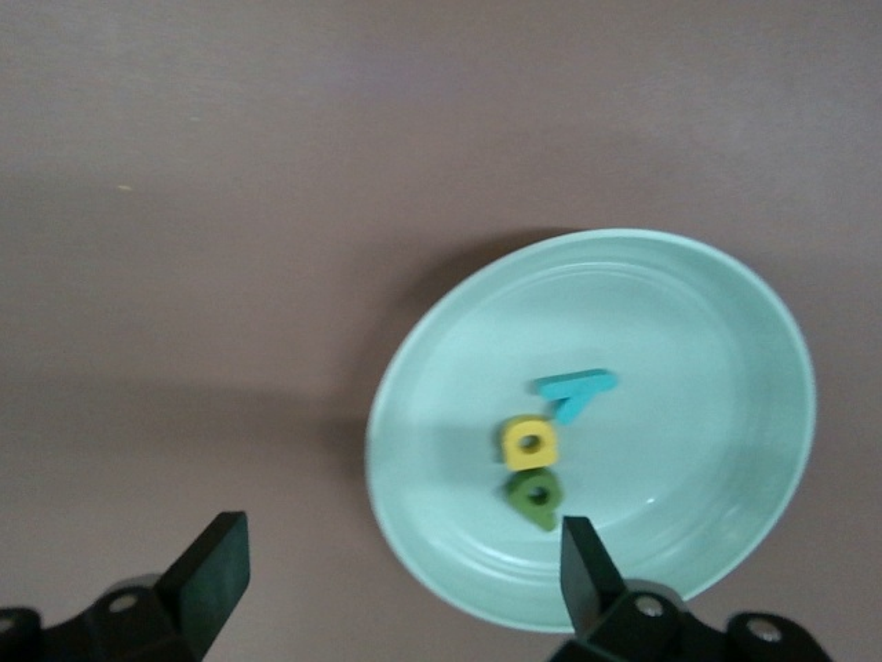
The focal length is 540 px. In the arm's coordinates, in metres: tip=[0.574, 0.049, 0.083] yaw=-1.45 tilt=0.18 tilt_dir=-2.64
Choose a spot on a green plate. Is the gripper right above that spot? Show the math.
Green plate: pixel (681, 461)
Going straight down, the gripper lands at: (406, 424)
Error right in the picture ≈ 0.135 m
Error up in the picture ≈ -0.034 m
Picture right, in the arm's axes = (cos(yaw), sin(yaw)) = (cos(-1.45), sin(-1.45)) = (0.121, -0.993)
Picture up, in the arm's axes = (-sin(yaw), cos(yaw)) = (0.993, 0.121)
Move = error right × picture right + error up × picture up = 0.135 × (0.121, -0.993) + (-0.034) × (0.993, 0.121) = (-0.017, -0.138) m
Target = tip + move = (0.574, 0.049) + (-0.017, -0.138) = (0.557, -0.089) m
Length of the move = √((-0.017)² + (-0.138)²) = 0.139 m
Lined up (within 0.02 m)? 0.139 ≥ 0.02, so no
